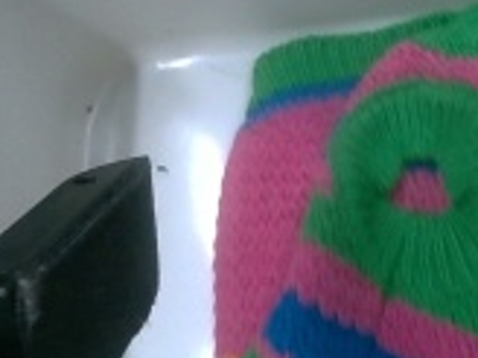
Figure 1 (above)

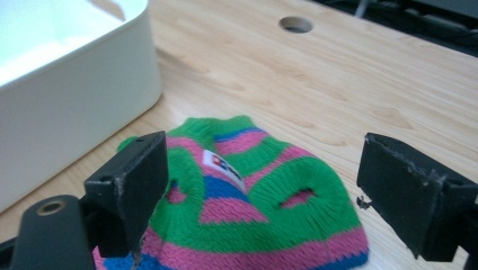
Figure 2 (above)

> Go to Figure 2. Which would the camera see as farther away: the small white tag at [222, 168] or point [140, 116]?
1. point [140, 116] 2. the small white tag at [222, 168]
1.
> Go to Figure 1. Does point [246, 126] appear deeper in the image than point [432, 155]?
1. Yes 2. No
1.
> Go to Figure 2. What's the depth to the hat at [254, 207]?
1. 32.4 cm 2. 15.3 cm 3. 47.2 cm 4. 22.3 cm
2.
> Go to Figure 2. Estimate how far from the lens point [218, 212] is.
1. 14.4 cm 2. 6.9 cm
1.
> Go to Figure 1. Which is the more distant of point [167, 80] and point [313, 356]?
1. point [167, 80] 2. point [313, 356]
1.
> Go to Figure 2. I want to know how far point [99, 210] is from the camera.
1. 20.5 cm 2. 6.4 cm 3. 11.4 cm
2.
